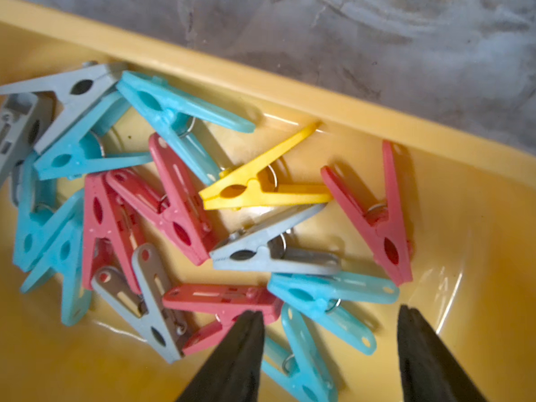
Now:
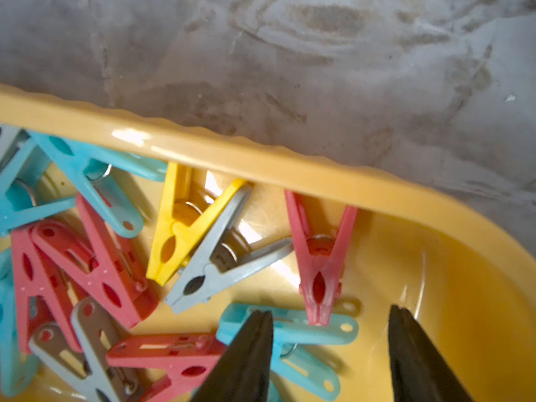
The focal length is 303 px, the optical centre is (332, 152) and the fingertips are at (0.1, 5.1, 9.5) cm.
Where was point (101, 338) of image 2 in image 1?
[156, 283]
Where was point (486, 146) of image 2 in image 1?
out of view
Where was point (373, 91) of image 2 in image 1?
[448, 73]
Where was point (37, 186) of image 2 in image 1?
[105, 140]
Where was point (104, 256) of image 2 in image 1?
[175, 196]
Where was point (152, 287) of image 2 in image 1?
[215, 229]
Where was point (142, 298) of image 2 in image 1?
[207, 238]
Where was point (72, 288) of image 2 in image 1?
[133, 234]
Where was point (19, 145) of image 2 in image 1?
[103, 98]
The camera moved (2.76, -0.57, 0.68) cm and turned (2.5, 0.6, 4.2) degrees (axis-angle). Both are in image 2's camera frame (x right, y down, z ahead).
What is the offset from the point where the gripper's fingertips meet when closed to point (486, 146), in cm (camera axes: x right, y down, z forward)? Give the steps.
Same point in image 1: out of view, so can't triangulate
Depth by eye ≈ 11.7 cm
Right of the camera = (x - centre x) × depth / focal length = (486 - 332) × 11.7 / 303 = 5.9 cm
Down from the camera = (y - centre y) × depth / focal length = (146 - 152) × 11.7 / 303 = -0.2 cm
Offset = (right, down, depth) - fingertips = (5.9, -0.2, 11.7) - (0.1, 5.1, 9.5) = (5.8, -5.3, 2.2) cm
Would the fingertips close on that exact spot? no
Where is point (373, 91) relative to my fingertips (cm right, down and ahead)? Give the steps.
Same point in image 1: (448, 73)
Lens distortion: small
Corrected for the turn = (448, 73) rotated by (-2.5, -0.6, -4.2) degrees = (438, 79)
Disparity in x = 438 - 373 = 65 px
Pixels from centre = 438 - 332 = 106 px
Depth = (focal length × move right - pixels from centre × move ahead) / disparity = (303 × 2.76 - 106 × 0.68) / 65 = (836.28 - 72.08) / 65 = 764.2 / 65 = 11.8 cm
Right of the camera ≈ 1.6 cm
Down from the camera ≈ -2.2 cm
Offset = (right, down, depth) - fingertips = (1.6, -2.2, 11.8) - (0.1, 5.1, 9.5) = (1.5, -7.3, 2.3) cm
Would the fingertips close on that exact spot? no
